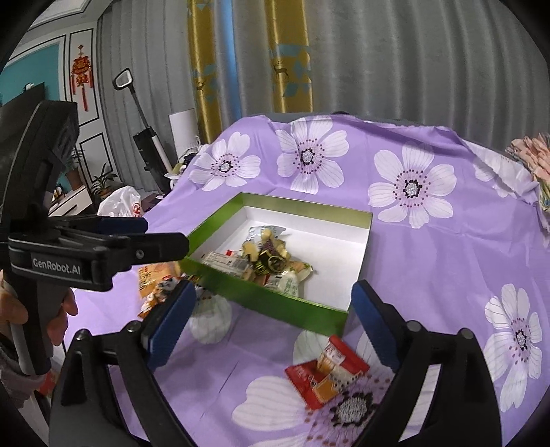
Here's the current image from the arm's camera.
Input: In terms of distance from the camera, by what margin does the white plastic bag at [122, 205] exceed the spot at pixel [228, 392]? Reply in plain English.
Output: The white plastic bag at [122, 205] is 528 mm farther back.
Input: distance camera the spot at pixel [177, 103]
Reply in plain English.
Output: The depth is 1140 mm.
Input: I'd like the distance from the camera to the spot at pixel [365, 392]. Reply in plain English.
Output: I'd say 161 mm.
Input: Compute the depth of the red snack packet at [327, 373] in camera coordinates. Reply in plain English.
Output: It's roughly 179 mm from the lens.
Input: Do you think the spot at pixel [121, 289] or the spot at pixel [322, 316] is closer to the camera? Reply in plain English.
Output: It looks like the spot at pixel [322, 316] is nearer.
Input: Roughly how far is the white plastic bag at [122, 205] from the red snack packet at [327, 373] in the actual scene? Reply in plain English.
Output: Close to 906 mm.
Input: What is the depth value of the spot at pixel [107, 238]? Reply in plain English.
Output: Looks like 83 mm.
Input: If you measured straight from the spot at pixel [177, 103] to the spot at pixel [373, 326] with a ruler, what would you get? Reply in plain English.
Output: Looks like 1542 mm.
